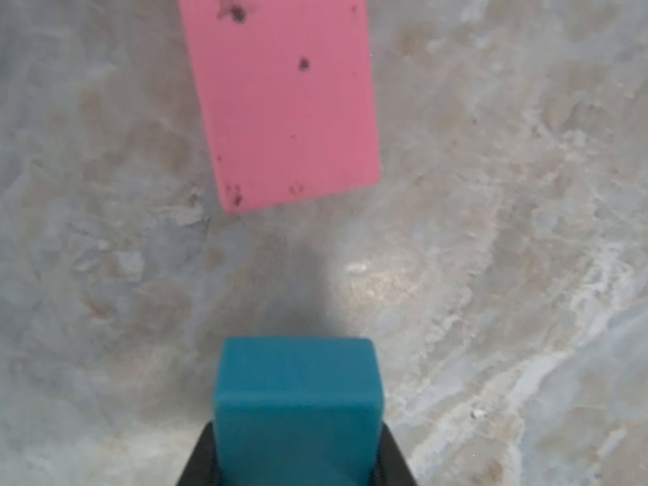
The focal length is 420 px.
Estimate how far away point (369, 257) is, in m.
0.096
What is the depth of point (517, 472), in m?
0.123
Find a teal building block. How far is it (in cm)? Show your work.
Pixel: (299, 395)
Edges: (217, 452), (377, 452)
Size in pixels = 377 - 217 = 160 px
Actual size: about 2.9 cm
Distance from the camera = focal length * actual size / size in pixels = 420 * 2.9 / 160 = 7.6 cm
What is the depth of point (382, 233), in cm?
9.4
